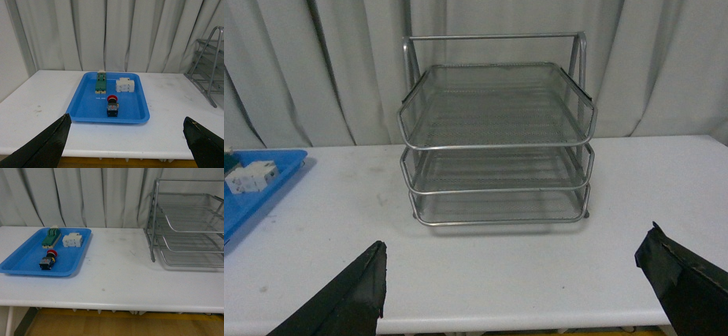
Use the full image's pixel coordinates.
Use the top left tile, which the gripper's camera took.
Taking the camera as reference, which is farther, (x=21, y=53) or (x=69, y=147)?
(x=21, y=53)

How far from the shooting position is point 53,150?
0.08 metres

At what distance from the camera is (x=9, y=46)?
1.955ft

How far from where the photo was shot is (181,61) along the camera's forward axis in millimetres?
721

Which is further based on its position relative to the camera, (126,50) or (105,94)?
(126,50)

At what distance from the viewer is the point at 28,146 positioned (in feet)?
0.22

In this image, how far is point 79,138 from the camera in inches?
15.72

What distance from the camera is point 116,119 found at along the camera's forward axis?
43.6 centimetres

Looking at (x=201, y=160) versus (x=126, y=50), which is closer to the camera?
(x=201, y=160)

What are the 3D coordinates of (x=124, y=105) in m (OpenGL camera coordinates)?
(0.048, -0.073, -0.533)

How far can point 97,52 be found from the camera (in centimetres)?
70.9

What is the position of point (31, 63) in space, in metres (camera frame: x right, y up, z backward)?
(-0.431, 0.121, -0.742)

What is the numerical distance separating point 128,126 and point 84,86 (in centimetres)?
28.1

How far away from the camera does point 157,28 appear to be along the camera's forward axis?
25.22 inches

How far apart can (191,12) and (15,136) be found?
0.79 metres

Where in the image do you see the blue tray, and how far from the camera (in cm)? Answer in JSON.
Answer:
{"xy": [81, 104], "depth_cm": 53.5}

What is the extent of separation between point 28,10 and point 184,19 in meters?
0.68

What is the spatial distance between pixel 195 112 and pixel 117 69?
423 mm
